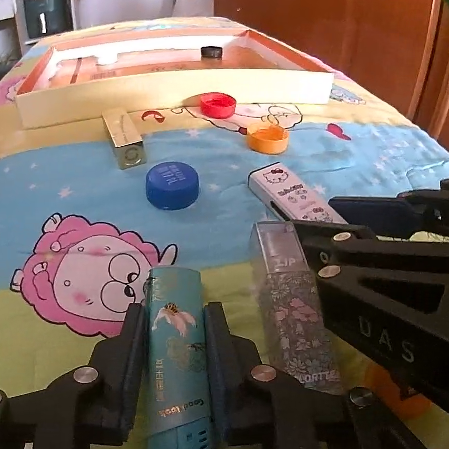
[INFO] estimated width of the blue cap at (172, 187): 29mm
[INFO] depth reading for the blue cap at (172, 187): 168mm
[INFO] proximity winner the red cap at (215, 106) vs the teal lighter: the teal lighter
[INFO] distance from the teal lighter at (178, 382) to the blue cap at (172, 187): 102mm
